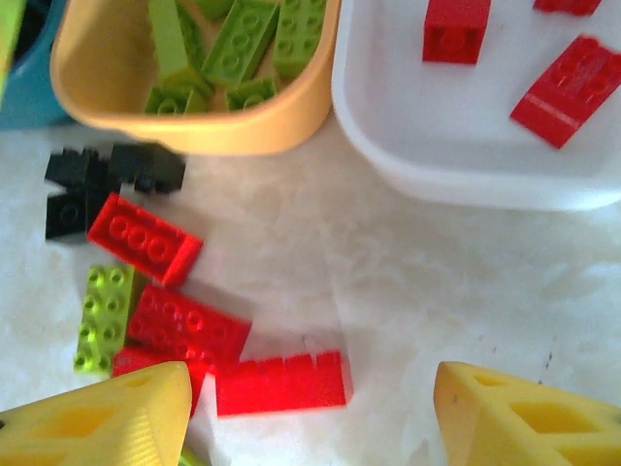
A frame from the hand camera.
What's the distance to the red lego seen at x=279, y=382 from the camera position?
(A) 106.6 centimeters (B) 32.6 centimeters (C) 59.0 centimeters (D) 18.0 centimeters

(D)

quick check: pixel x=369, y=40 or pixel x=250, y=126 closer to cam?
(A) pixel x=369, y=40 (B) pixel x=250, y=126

(B)

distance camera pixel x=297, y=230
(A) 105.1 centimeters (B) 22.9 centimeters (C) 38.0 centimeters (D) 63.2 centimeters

(B)

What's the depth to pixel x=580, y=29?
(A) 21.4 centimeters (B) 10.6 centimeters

(A)

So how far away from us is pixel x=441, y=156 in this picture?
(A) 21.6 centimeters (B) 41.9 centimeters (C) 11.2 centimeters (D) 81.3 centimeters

(A)

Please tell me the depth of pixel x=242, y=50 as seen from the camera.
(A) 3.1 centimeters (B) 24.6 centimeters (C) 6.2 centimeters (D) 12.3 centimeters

(B)

